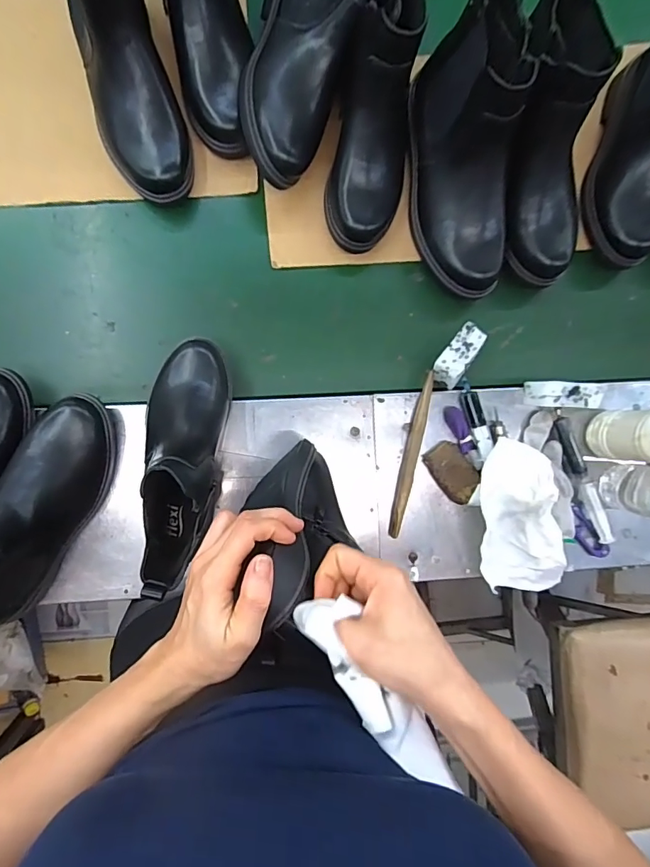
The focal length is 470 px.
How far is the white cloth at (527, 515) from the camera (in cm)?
52.5
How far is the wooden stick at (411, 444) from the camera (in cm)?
55.4
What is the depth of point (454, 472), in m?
0.55
